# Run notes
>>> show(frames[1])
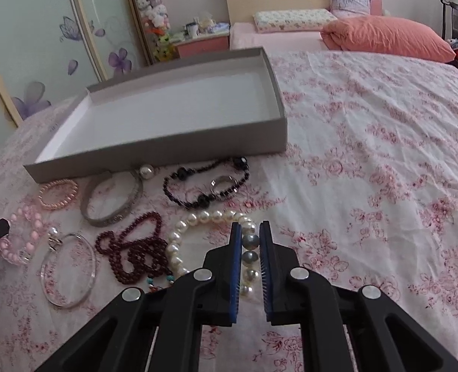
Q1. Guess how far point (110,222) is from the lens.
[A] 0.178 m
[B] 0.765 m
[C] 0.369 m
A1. A

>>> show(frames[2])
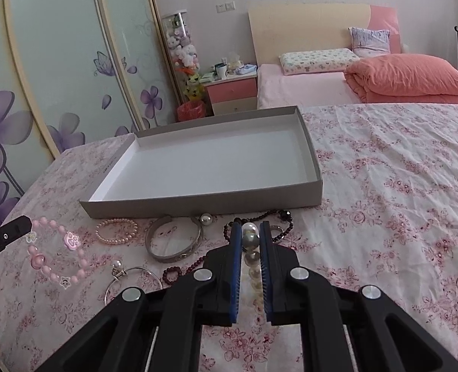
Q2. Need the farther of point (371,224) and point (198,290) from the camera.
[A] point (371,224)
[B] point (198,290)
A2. A

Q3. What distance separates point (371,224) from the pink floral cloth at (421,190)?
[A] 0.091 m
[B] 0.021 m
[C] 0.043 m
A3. A

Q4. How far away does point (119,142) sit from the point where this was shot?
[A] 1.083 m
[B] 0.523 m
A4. B

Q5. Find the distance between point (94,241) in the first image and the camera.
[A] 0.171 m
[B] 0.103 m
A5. A

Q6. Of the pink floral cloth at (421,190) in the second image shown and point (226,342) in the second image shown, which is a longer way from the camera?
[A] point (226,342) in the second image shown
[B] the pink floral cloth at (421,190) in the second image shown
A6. B

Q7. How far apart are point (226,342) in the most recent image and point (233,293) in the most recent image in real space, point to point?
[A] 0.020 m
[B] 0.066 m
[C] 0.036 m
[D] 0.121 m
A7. D

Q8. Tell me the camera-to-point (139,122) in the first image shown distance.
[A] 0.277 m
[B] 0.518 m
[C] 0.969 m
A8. A

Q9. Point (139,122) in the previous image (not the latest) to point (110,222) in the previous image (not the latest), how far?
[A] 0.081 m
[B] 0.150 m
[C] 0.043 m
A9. B

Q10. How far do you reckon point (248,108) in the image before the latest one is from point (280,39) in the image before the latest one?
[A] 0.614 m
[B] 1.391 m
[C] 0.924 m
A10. B

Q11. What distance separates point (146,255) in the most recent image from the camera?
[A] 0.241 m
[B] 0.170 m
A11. A

